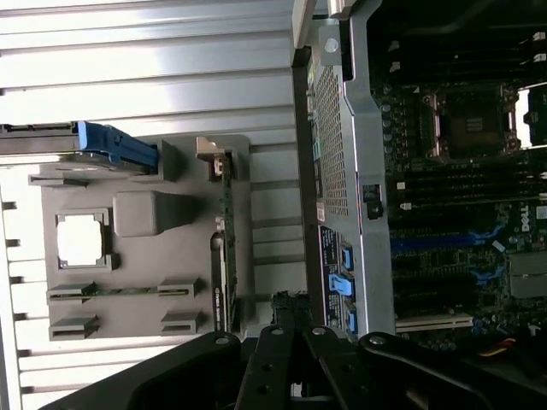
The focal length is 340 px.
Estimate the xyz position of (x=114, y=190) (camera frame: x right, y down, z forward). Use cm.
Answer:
(-16.5, -2.0, 35.0)

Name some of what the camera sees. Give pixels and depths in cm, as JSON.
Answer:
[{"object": "gpu", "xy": [224, 248], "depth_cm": 28.0}]

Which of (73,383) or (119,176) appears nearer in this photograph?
(119,176)

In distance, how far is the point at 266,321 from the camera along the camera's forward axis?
36.2 centimetres

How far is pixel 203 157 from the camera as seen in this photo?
250 millimetres

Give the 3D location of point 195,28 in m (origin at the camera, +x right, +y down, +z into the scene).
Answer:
(-0.082, -0.191, 0.353)

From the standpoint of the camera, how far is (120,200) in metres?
0.213

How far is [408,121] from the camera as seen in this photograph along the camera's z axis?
1.102ft

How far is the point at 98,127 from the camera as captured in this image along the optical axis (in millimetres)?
200

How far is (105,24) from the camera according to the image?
354 millimetres

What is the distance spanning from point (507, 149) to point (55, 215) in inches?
18.24

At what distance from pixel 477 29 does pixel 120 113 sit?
376 millimetres

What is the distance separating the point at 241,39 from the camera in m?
0.353

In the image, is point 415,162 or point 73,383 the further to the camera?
point 73,383

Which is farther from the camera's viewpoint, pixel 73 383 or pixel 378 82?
pixel 73 383

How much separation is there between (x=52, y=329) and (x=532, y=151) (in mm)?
516

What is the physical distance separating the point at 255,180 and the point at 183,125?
0.317ft

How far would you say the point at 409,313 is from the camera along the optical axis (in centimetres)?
34.5
